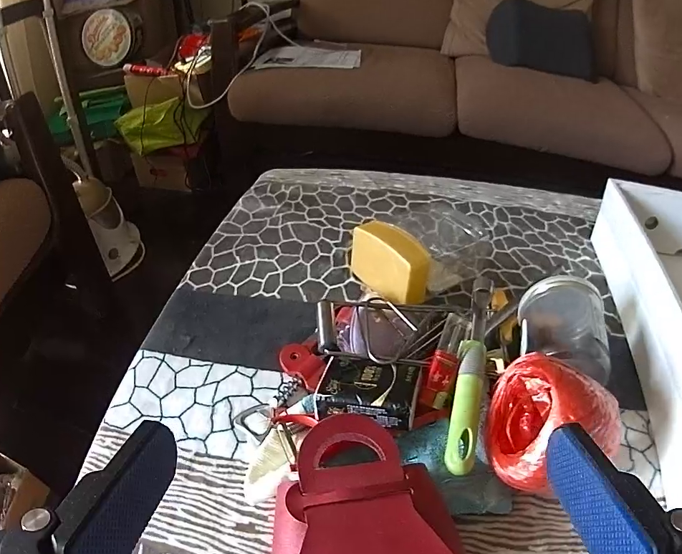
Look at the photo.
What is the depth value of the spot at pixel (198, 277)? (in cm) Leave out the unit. 50.3
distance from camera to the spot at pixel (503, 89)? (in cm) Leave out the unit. 105.3
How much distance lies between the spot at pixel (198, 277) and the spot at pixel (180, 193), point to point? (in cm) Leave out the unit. 104.8
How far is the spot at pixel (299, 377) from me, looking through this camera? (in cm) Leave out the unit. 38.5
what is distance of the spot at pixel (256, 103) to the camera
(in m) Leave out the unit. 1.109
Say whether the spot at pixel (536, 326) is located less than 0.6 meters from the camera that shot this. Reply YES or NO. YES
